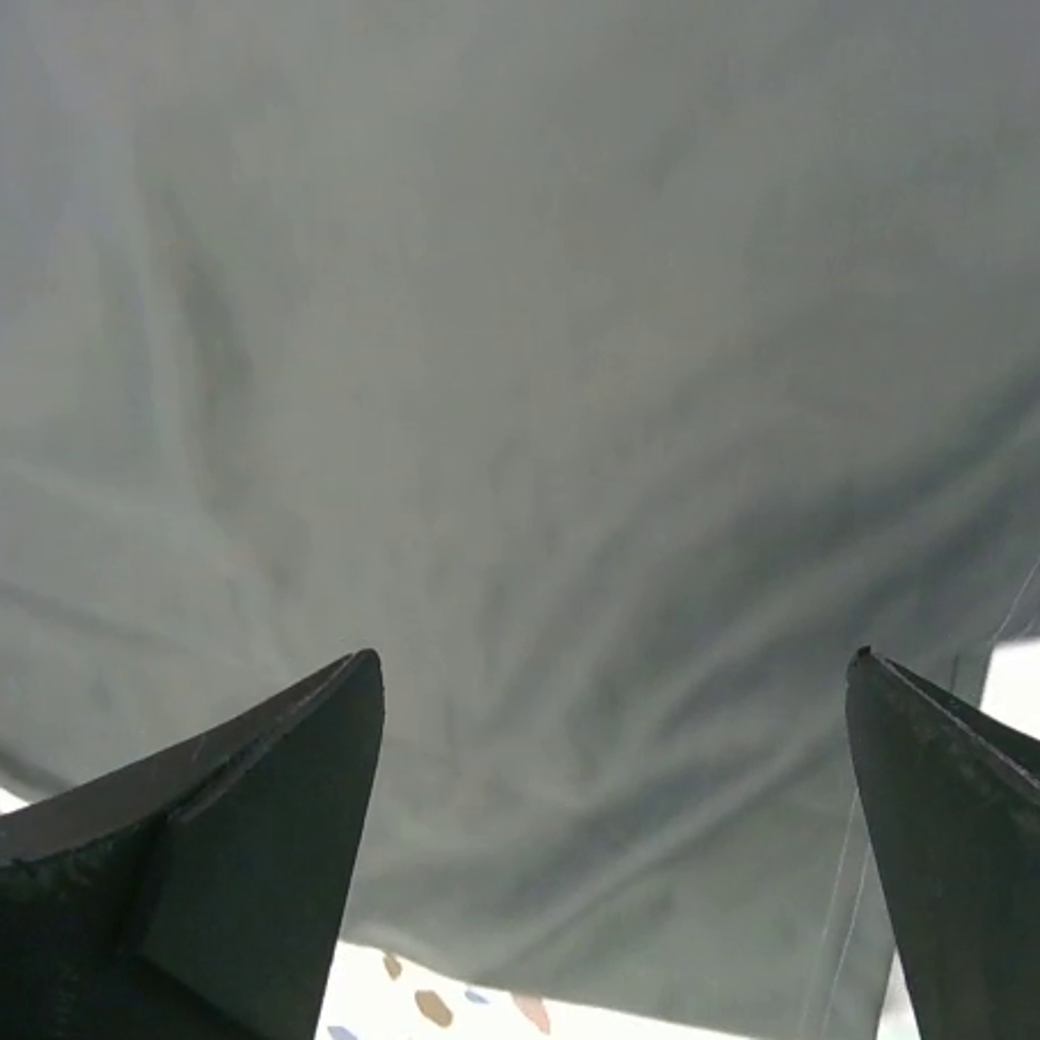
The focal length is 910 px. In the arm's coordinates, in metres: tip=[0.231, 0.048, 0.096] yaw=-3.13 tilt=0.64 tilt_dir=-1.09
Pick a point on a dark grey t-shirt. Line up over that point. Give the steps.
Dark grey t-shirt: at (619, 360)
Going straight down, the gripper lands at: (728, 531)
Gap right in the picture ≈ -0.029 m
Gap up in the picture ≈ 0.042 m
Picture right, in the arm's axes = (cos(yaw), sin(yaw)) = (cos(-3.13), sin(-3.13)) = (-1.000, -0.012)
Picture up, in the arm's axes = (-sin(yaw), cos(yaw)) = (0.012, -1.000)
Move = gap right · picture right + gap up · picture up = -0.029 · (-1.000, -0.012) + 0.042 · (0.012, -1.000) = (0.030, -0.042) m
New position = tip + move = (0.231, 0.048) + (0.030, -0.042) = (0.261, 0.006) m
Length of the move = √(0.030² + (-0.042)²) = 0.052 m
Lined up to begin with (within 0.02 m)? 0.052 ≥ 0.02, so no
